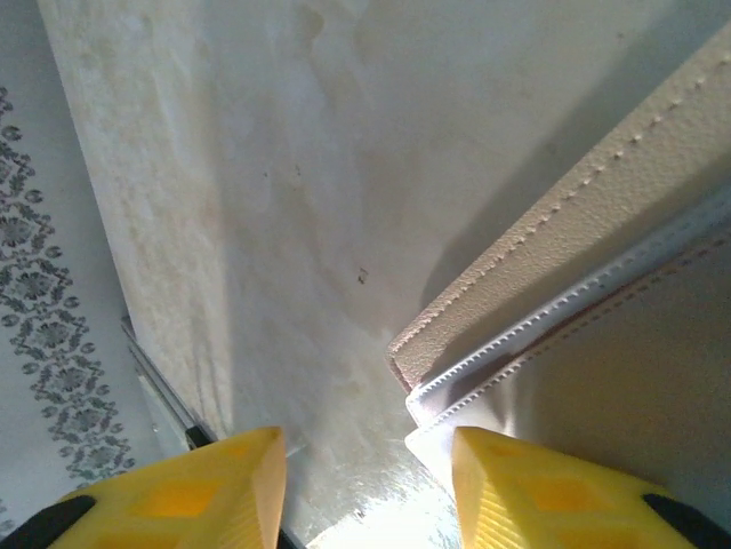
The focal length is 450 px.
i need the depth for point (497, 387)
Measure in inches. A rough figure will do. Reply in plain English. From where the picture was taken, point (497, 387) is about 4 inches away.
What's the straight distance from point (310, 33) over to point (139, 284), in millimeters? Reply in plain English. From point (310, 33) to point (139, 284) it is 324 millimeters.
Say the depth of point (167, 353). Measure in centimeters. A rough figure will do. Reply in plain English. The distance between the lens and point (167, 353) is 38 centimeters.
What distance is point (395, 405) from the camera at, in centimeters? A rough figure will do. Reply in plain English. From the lens, point (395, 405) is about 14 centimeters away.
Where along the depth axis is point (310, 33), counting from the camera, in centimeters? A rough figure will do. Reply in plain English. In camera coordinates, point (310, 33) has a depth of 11 centimeters.
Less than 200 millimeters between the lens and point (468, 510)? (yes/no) yes
